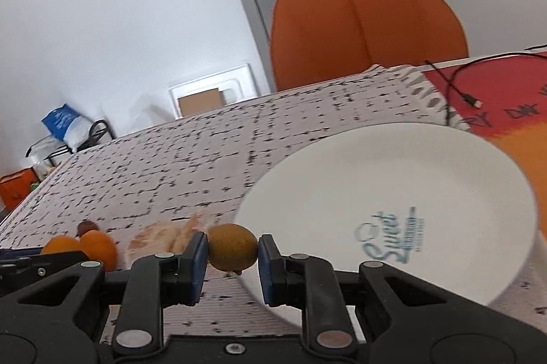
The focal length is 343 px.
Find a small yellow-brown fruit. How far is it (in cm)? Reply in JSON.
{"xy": [233, 247], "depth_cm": 12.9}
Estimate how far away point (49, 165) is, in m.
2.050
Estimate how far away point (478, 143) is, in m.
0.209
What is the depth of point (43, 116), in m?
2.056
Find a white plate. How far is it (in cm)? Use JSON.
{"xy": [454, 187], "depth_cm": 21.5}
